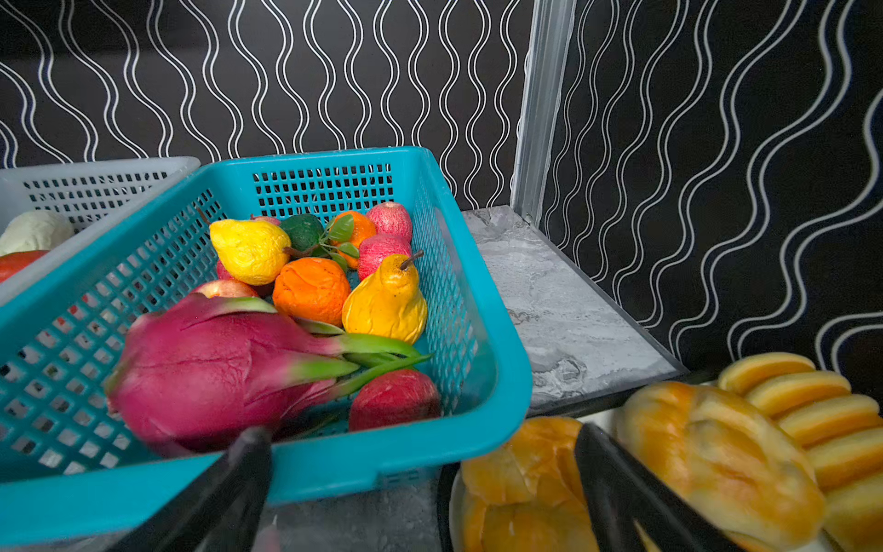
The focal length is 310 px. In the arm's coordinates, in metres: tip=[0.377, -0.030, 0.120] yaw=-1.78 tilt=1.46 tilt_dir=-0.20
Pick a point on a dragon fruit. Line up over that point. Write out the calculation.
Dragon fruit: pixel (222, 366)
Where the gripper would land: (423, 459)
Error right in the image ≈ -0.110 m
Error up in the image ≈ 0.062 m
Image right, in the arm's axes = (cos(yaw), sin(yaw)) = (cos(-1.78), sin(-1.78)) = (-0.208, -0.978)
Image up, in the arm's axes = (-sin(yaw), cos(yaw)) = (0.978, -0.208)
Move = error right · image right + error up · image up = -0.110 · (-0.208, -0.978) + 0.062 · (0.978, -0.208) = (0.084, 0.095) m
Goal = tip + move = (0.377, -0.030) + (0.084, 0.095) = (0.461, 0.065) m
Length of the move = √(0.084² + 0.095²) = 0.127 m
Lined up before moving (within 0.02 m)? 0.127 ≥ 0.02, so no
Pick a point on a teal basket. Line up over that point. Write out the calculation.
Teal basket: pixel (65, 323)
Where the gripper would land: (423, 459)
Error right in the image ≈ -0.222 m
Error up in the image ≈ 0.092 m
Image right, in the arm's axes = (cos(yaw), sin(yaw)) = (cos(-1.78), sin(-1.78)) = (-0.208, -0.978)
Image up, in the arm's axes = (-sin(yaw), cos(yaw)) = (0.978, -0.208)
Move = error right · image right + error up · image up = -0.222 · (-0.208, -0.978) + 0.092 · (0.978, -0.208) = (0.136, 0.198) m
Goal = tip + move = (0.377, -0.030) + (0.136, 0.198) = (0.513, 0.168) m
Length of the move = √(0.136² + 0.198²) = 0.240 m
Lined up before moving (within 0.02 m)? 0.240 ≥ 0.02, so no
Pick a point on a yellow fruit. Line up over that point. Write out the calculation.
Yellow fruit: pixel (249, 244)
Where the gripper would land: (423, 459)
Error right in the image ≈ -0.146 m
Error up in the image ≈ 0.177 m
Image right, in the arm's axes = (cos(yaw), sin(yaw)) = (cos(-1.78), sin(-1.78)) = (-0.208, -0.978)
Image up, in the arm's axes = (-sin(yaw), cos(yaw)) = (0.978, -0.208)
Move = error right · image right + error up · image up = -0.146 · (-0.208, -0.978) + 0.177 · (0.978, -0.208) = (0.203, 0.106) m
Goal = tip + move = (0.377, -0.030) + (0.203, 0.106) = (0.580, 0.076) m
Length of the move = √(0.203² + 0.106²) = 0.229 m
Lined up before moving (within 0.02 m)? 0.229 ≥ 0.02, so no
